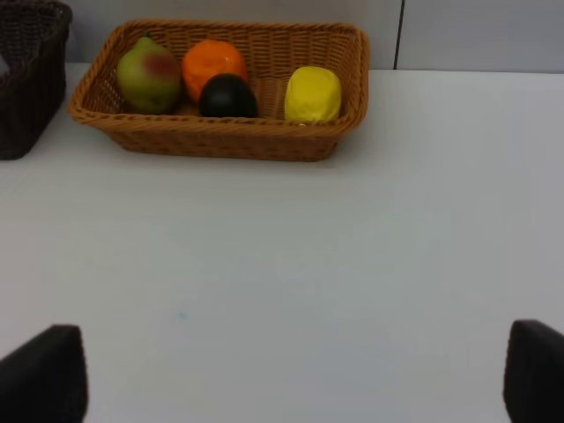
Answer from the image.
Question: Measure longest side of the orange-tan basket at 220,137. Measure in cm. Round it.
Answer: 29 cm.

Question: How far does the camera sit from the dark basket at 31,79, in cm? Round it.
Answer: 54 cm.

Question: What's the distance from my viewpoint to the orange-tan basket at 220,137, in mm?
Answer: 513 mm.

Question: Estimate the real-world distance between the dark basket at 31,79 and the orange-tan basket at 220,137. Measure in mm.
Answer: 204 mm.

